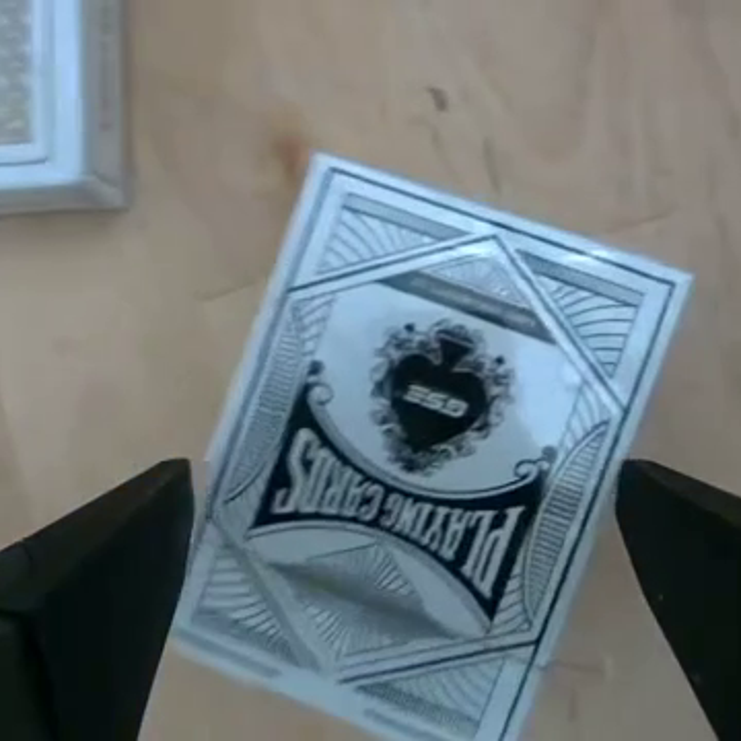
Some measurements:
To line the gripper up with the white playing-card box at pixel (425,441), it should move 3 mm right and 5 mm up.
Along the gripper's pointing direction, the white playing-card box at pixel (425,441) lies ahead of the fingertips by 7 mm.
